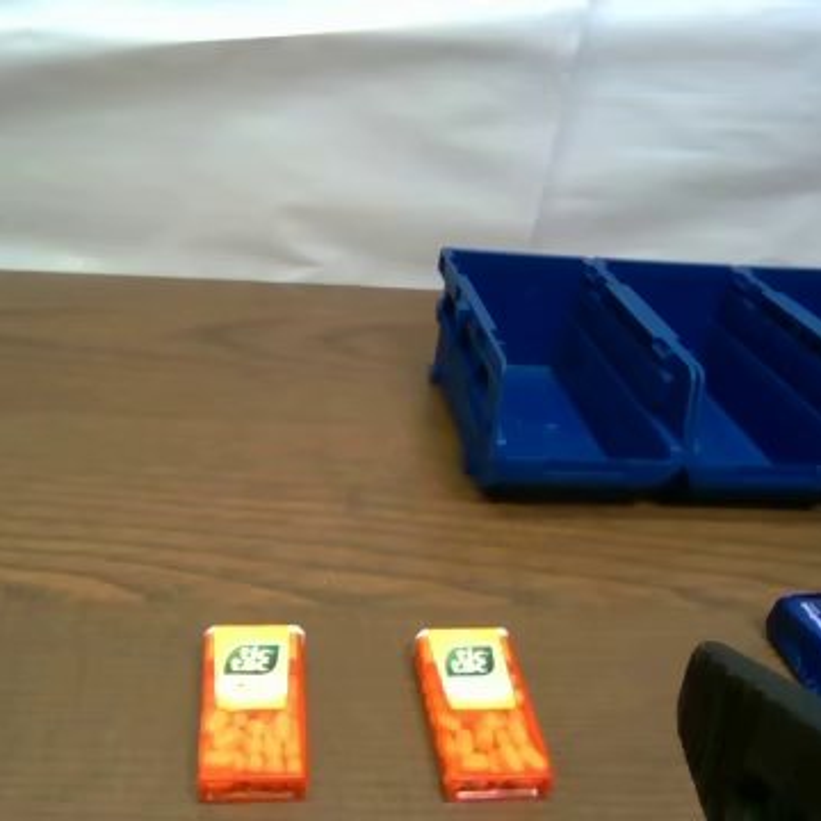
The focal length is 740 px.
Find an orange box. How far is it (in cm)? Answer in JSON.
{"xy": [256, 719], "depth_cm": 25.7}
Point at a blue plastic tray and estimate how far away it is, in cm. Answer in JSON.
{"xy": [635, 375], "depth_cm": 39.4}
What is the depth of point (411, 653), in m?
0.299
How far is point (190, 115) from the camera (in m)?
0.518
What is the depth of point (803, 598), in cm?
30.4
